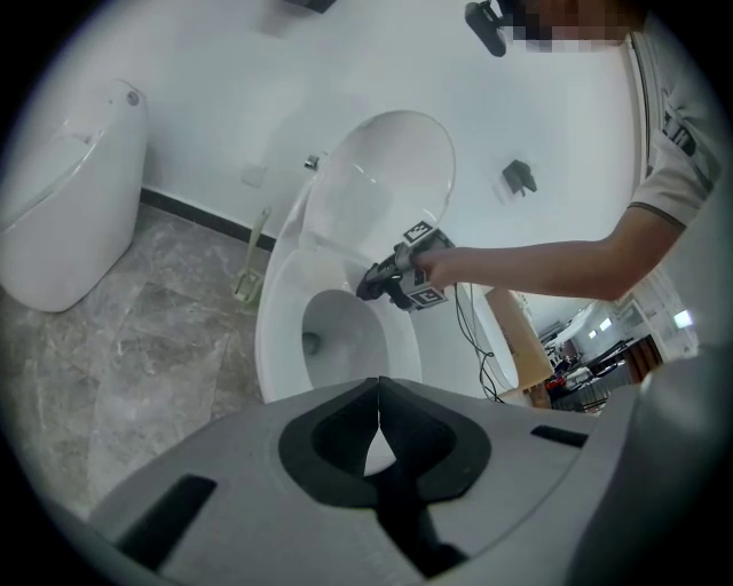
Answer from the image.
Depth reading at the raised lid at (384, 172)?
around 366 millimetres

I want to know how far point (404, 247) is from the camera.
around 319 millimetres

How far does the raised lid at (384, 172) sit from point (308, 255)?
around 267 millimetres

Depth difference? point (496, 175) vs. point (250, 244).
around 213 millimetres

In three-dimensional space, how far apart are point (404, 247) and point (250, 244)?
around 423 millimetres

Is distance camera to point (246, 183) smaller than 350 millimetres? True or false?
false

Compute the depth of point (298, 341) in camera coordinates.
around 273 millimetres

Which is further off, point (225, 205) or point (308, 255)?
point (225, 205)

